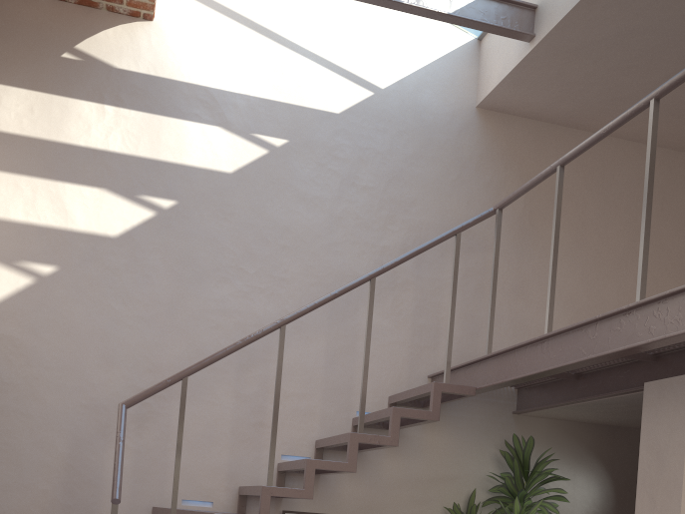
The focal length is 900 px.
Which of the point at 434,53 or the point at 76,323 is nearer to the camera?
the point at 76,323

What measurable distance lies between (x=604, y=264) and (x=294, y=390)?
2658 millimetres

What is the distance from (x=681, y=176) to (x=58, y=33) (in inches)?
186

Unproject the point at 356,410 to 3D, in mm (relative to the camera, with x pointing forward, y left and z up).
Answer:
(6359, -97, -1068)

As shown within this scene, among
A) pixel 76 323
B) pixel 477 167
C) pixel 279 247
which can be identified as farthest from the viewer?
pixel 477 167

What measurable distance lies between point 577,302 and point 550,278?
2138 millimetres

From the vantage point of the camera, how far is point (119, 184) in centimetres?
632

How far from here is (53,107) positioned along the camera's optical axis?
634cm

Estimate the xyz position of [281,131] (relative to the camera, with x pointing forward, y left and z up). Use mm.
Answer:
(6712, 421, 835)

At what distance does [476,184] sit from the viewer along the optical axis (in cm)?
702

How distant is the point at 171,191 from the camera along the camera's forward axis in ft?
21.0

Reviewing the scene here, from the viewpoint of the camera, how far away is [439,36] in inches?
284

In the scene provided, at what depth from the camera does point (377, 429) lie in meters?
6.37

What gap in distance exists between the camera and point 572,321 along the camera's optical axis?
6972 millimetres

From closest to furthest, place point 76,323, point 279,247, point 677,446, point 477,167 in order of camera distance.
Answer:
point 677,446, point 76,323, point 279,247, point 477,167

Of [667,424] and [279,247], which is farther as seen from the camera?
[279,247]

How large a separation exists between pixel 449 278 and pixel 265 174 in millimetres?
1501

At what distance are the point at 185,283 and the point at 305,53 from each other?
1863mm

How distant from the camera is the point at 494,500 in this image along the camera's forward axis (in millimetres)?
6063

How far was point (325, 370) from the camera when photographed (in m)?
6.37

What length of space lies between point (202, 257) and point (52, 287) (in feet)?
3.29

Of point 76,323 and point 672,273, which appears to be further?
point 672,273

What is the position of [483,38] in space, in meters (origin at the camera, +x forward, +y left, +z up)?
(7.26, -1.04, 1.55)
